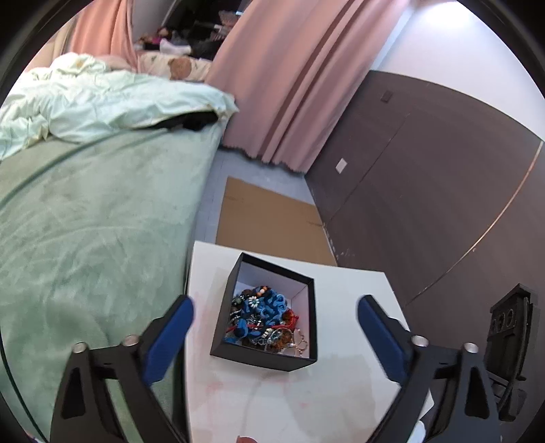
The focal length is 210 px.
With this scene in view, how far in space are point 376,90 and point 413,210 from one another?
0.979 metres

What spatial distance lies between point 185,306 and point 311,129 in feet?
5.404

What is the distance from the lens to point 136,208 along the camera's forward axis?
0.286 metres

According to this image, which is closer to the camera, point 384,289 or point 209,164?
point 384,289

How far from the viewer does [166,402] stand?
140 mm

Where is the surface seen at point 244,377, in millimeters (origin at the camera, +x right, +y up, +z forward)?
(-34, -158, 198)

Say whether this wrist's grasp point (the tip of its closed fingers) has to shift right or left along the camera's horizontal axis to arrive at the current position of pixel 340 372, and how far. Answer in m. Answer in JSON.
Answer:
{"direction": "right", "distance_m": 0.096}

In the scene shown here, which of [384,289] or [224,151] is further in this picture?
[224,151]

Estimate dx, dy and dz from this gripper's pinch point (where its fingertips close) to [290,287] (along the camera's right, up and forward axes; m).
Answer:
(0.022, -0.034, 0.152)

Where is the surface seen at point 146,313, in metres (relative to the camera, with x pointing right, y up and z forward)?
(-0.146, -0.088, 0.197)

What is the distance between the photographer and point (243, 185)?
132.4 cm

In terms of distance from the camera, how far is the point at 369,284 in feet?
1.379

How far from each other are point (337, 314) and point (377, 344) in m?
0.270

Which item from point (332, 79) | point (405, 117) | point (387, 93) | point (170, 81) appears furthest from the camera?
point (332, 79)

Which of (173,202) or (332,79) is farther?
(332,79)

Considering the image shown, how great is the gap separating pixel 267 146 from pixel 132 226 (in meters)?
1.440

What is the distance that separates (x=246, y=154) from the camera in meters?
1.659

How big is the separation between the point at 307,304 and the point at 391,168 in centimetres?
98.0

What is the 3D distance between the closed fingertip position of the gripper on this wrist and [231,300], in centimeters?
8.3

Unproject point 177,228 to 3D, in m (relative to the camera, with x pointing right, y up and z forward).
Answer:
(-0.151, 0.013, 0.304)

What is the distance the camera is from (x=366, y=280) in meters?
0.423

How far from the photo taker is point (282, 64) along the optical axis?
3.586ft

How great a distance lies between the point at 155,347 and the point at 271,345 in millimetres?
181

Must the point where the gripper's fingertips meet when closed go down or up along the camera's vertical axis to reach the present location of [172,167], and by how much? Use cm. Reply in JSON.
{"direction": "up", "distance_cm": 18.8}

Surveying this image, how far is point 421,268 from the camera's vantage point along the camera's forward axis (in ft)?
2.208

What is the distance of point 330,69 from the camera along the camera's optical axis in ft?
3.587

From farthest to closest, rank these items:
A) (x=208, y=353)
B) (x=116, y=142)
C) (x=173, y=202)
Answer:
(x=116, y=142), (x=173, y=202), (x=208, y=353)
